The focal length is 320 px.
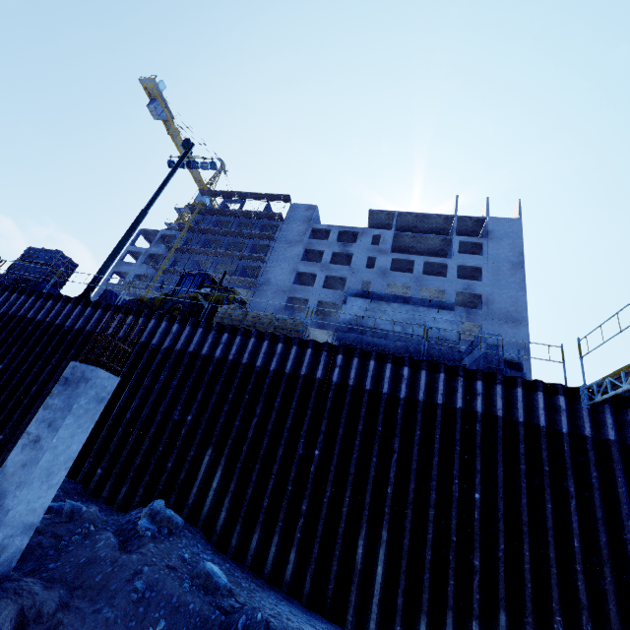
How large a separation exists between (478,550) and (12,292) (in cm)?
1885

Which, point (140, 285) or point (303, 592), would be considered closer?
point (303, 592)

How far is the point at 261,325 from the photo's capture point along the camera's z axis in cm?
1192

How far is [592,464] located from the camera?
7520mm

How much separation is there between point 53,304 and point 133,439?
24.3ft

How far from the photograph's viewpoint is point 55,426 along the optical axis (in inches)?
202

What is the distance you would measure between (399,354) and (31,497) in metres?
9.08

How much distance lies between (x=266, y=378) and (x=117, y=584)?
218 inches

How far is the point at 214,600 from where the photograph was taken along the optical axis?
539cm

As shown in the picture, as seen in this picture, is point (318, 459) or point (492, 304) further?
point (492, 304)

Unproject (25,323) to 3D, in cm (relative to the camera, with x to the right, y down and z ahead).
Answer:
(-1140, 33, 1239)

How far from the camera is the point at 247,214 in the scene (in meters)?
48.0

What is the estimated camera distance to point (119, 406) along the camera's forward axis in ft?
32.9

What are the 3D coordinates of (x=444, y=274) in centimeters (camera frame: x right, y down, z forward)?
(1731, -546, 4212)

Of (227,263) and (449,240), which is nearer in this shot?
(449,240)

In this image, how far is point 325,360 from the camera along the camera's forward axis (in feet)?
32.2

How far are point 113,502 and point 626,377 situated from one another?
13.5 m

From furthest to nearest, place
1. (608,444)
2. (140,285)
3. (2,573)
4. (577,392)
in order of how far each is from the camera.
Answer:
(140,285), (577,392), (608,444), (2,573)

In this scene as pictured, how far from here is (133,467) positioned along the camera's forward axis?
901cm

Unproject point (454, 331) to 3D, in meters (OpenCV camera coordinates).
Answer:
(4.47, 0.52, 10.11)

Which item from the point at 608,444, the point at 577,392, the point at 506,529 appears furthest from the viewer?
the point at 577,392

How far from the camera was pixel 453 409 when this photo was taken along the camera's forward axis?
8641 mm

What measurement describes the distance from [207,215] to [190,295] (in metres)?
40.2
